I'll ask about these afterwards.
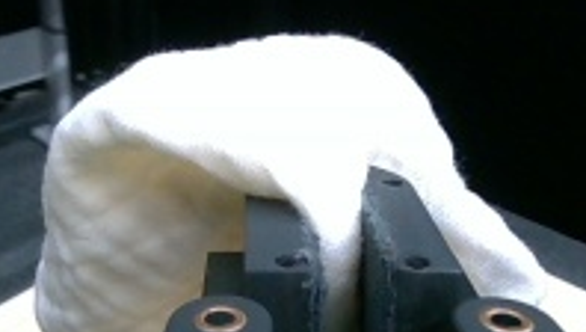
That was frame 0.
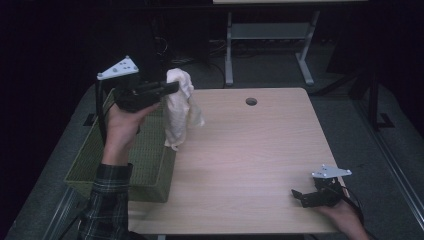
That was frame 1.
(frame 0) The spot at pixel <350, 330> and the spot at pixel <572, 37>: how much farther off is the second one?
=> 100.1 cm
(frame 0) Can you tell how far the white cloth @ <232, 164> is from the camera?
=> 9.8 cm
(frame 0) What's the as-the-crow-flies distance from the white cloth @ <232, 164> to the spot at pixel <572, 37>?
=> 112.7 cm
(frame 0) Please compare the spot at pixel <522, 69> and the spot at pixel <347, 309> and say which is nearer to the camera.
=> the spot at pixel <347, 309>
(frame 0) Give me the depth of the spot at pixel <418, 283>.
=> 7.8 cm
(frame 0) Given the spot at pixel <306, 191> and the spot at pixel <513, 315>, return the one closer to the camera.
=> the spot at pixel <513, 315>
